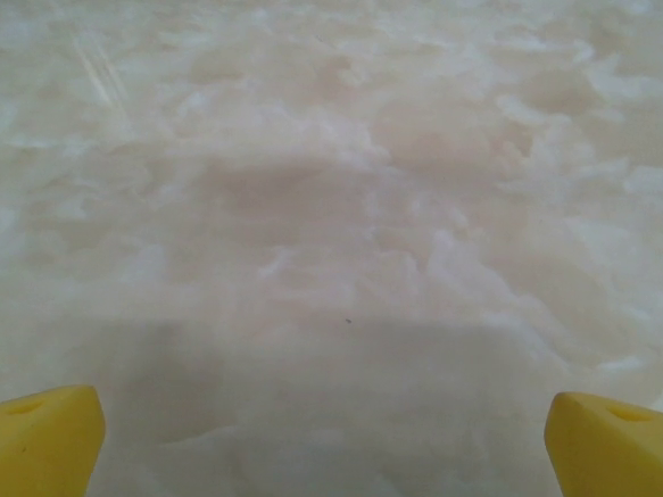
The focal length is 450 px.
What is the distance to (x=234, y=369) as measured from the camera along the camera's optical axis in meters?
0.144

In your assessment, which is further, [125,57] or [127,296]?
[125,57]

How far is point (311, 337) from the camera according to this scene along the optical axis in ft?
0.491

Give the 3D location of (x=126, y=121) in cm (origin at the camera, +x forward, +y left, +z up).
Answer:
(21.6, 10.0, 6.2)

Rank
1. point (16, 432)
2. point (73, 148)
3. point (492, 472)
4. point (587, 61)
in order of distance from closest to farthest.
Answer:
point (16, 432) < point (492, 472) < point (73, 148) < point (587, 61)

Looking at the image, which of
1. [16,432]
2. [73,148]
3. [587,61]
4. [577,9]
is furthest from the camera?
[577,9]

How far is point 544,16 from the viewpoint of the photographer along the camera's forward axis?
0.836 ft

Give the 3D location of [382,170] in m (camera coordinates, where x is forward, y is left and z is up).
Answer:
(0.192, -0.022, 0.033)

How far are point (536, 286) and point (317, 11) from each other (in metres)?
0.205

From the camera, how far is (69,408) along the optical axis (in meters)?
0.082

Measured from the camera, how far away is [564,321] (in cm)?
15.1

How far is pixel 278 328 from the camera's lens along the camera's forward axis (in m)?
0.152

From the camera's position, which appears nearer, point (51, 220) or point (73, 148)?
point (51, 220)

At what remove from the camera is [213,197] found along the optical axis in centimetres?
18.6

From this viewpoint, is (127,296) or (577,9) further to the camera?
(577,9)

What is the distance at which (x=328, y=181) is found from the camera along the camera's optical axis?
189 mm

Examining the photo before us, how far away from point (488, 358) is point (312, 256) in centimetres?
7.0

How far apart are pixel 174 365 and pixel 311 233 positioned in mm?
68

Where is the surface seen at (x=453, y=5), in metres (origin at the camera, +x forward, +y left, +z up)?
(0.265, -0.072, 0.144)

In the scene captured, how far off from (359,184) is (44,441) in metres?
0.141

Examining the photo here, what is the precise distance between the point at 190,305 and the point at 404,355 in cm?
7.6

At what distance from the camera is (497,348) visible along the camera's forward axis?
14.6 cm

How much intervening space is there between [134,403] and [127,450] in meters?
0.014
